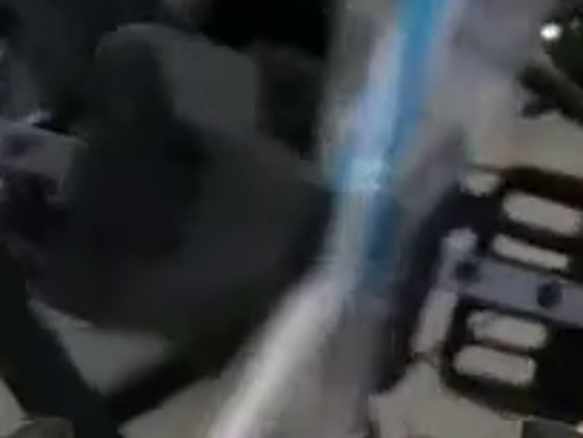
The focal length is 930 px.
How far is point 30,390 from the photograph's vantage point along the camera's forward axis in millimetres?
540

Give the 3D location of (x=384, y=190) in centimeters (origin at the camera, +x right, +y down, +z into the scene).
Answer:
(1.2, -0.4, 12.7)

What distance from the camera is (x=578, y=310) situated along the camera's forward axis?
220 millimetres

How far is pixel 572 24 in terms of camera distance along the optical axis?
15.691 ft

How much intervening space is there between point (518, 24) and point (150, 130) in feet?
0.260

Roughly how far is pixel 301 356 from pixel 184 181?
0.197 feet

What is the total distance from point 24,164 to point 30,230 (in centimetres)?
1.4

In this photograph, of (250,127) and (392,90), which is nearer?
(392,90)

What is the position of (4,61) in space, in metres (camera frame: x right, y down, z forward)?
(-0.063, -0.034, 0.201)

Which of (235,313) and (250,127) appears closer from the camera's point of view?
(235,313)

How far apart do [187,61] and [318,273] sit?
6.8 centimetres

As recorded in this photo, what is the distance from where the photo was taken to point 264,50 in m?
0.224

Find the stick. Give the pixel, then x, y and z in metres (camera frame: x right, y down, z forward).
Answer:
(358,270), at (0.009, 0.007, 0.129)

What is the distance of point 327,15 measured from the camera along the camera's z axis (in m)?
0.226

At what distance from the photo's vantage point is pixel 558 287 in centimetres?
22.1

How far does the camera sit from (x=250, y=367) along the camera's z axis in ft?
0.454

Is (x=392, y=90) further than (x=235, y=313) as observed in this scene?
No

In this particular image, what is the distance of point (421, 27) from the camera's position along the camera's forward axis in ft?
0.407
